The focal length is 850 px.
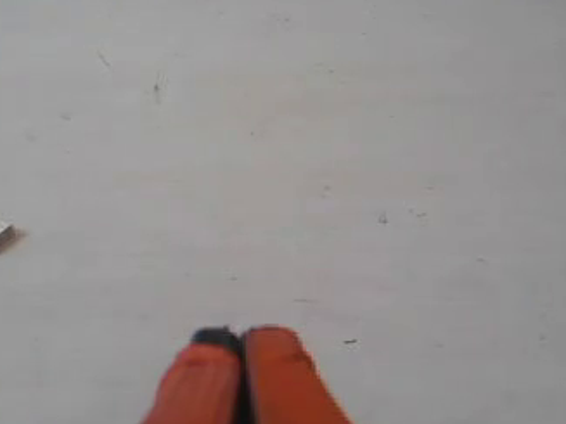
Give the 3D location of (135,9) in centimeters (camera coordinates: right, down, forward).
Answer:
(-10.8, -14.9, 61.8)

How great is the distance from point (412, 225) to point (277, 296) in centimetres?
7.9

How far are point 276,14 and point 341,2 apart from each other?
4.9cm

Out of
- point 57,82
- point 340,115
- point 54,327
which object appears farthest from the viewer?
point 57,82

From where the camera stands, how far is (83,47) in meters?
0.57

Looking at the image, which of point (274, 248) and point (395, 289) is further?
point (274, 248)

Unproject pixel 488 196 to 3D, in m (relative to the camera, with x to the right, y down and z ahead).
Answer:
(0.101, -0.008, 0.426)

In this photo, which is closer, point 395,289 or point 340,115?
point 395,289

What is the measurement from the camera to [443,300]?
37.1 cm

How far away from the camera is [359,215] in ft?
1.37

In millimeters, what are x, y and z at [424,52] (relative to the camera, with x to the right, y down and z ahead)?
(91, -102, 545)

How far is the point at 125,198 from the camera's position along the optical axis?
0.44 meters

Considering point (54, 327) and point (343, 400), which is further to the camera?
point (54, 327)

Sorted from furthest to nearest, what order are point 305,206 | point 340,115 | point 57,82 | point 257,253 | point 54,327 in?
point 57,82 > point 340,115 > point 305,206 > point 257,253 > point 54,327

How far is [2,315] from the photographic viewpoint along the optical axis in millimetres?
375

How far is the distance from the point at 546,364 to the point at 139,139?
0.25 metres

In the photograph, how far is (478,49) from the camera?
1.782ft

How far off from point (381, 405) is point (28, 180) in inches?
9.15

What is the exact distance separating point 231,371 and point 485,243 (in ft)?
1.02

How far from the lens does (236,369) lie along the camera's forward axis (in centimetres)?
10.2

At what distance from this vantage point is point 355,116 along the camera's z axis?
48.8 centimetres

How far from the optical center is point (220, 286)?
15.10 inches

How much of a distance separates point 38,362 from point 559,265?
22.8 centimetres
